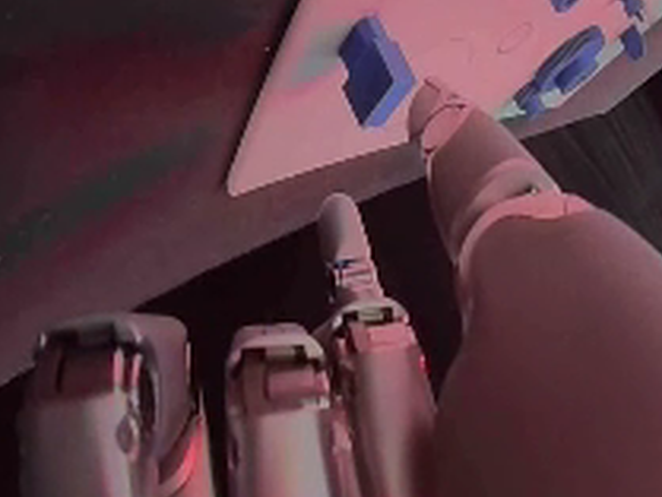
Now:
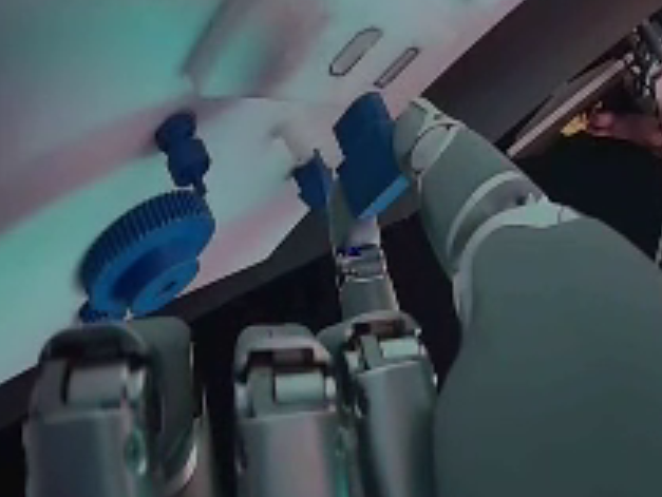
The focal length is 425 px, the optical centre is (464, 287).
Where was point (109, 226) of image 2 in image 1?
[572, 32]
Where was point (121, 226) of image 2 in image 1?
[578, 33]
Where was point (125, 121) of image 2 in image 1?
out of view
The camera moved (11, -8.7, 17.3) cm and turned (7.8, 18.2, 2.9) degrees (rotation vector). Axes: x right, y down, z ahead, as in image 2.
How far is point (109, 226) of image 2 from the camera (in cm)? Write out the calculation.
Match in image 1: (572, 32)
Lens distortion: too large to triangulate
Depth: about 12.5 cm
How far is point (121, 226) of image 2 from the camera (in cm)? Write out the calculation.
Match in image 1: (578, 33)
Lens distortion: too large to triangulate
Depth: about 12.8 cm
